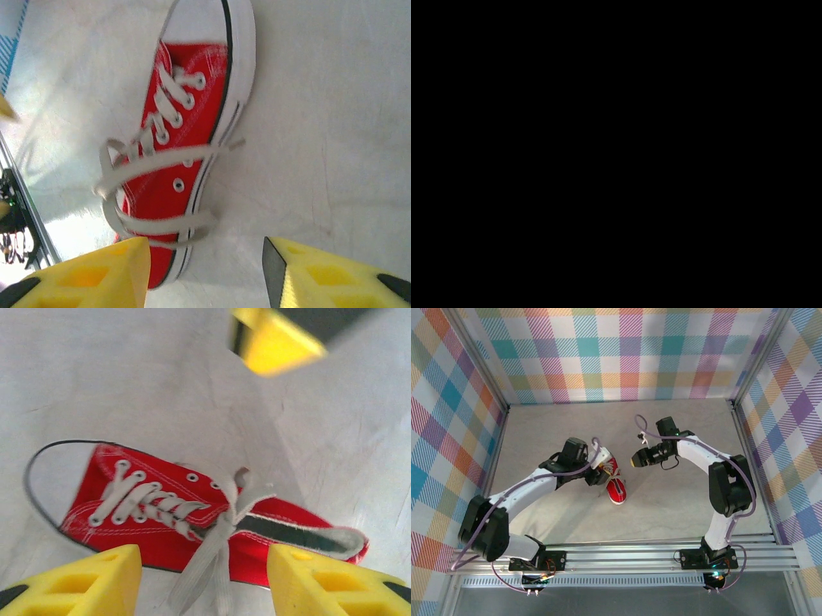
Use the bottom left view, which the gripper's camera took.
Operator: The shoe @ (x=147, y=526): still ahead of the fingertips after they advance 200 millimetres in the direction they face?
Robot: no
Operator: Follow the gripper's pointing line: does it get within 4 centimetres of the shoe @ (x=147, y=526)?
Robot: no
